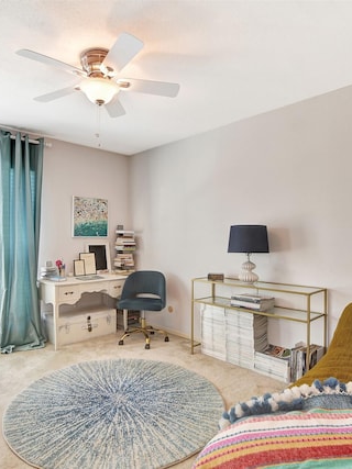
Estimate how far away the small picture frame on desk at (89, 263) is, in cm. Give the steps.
Edge pixels: (88, 252), (88, 275)
Physical size ≈ 30.5 cm
Size in the image = 275 − 252 = 23 px
Focal length ≈ 320 px
Depth = focal length × physical size / size in the image = 320 × 30.5 / 23 = 424.3 cm
